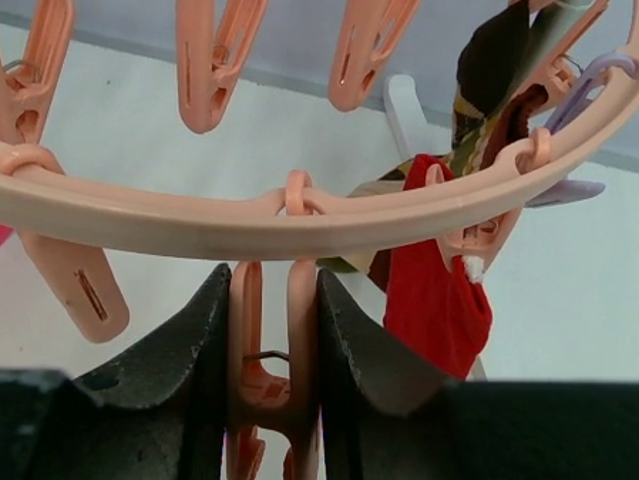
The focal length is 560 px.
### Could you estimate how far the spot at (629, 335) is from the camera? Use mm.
Approximately 479 mm.

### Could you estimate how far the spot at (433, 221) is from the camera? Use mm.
Approximately 118 mm.

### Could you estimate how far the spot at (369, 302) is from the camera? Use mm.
Approximately 471 mm.

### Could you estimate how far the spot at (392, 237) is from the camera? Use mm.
Approximately 117 mm.

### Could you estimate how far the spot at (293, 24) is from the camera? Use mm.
Approximately 553 mm.

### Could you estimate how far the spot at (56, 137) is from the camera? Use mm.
Approximately 529 mm.

